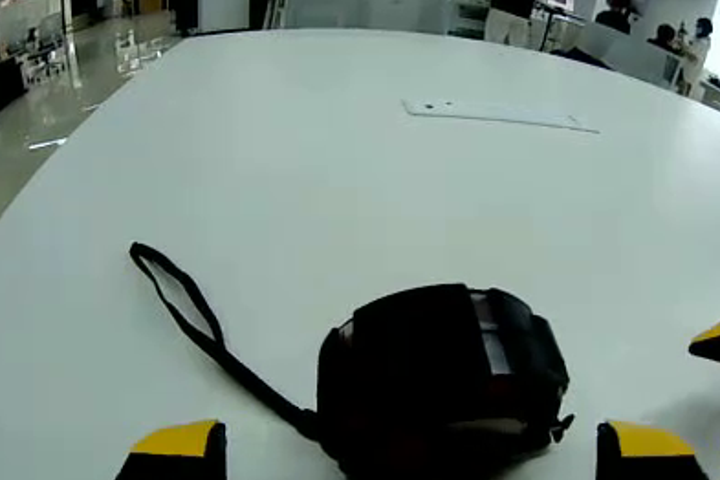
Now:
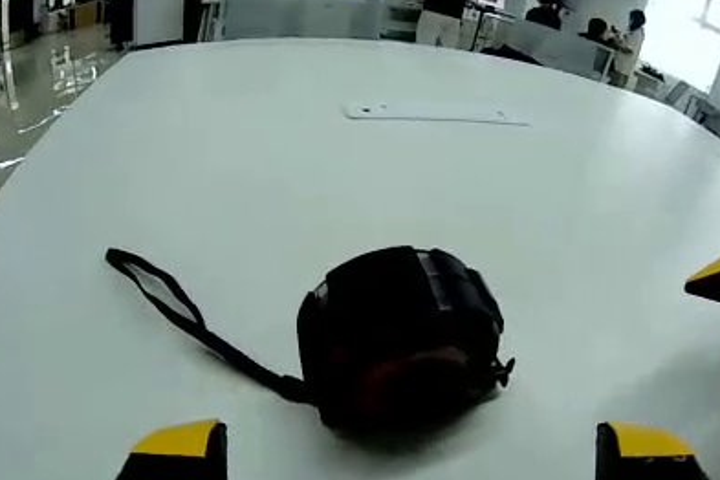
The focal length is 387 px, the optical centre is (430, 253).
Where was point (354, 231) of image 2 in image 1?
[404, 242]
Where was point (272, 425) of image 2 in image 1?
[284, 463]
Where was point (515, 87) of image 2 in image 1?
[586, 91]
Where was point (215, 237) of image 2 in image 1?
[249, 238]
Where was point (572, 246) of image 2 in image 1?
[644, 272]
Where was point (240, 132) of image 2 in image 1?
[291, 124]
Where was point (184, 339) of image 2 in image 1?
[200, 353]
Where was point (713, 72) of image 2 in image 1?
out of view
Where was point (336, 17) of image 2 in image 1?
[403, 12]
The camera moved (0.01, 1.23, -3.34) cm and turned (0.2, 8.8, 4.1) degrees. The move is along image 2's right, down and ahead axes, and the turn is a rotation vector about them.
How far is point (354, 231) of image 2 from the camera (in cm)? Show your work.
Match in image 1: (404, 242)
Lens distortion: small
Without the rotation = (404, 242) rotated by (-0.2, -8.8, -4.1) degrees = (343, 247)
Disparity in y = 247 - 231 = 16 px
Pixels from centre = 247 - 253 = -6 px
Depth = (focal length * move down - pixels from centre * move ahead) / disparity = (387 * 1.23 - (-6) * (-3.34)) / 16 = (476.01 - 20.04) / 16 = 455.97 / 16 = 28.5 cm
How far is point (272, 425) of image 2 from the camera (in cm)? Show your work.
Match in image 1: (284, 463)
Lens distortion: too large to triangulate
Depth ~ 16.2 cm
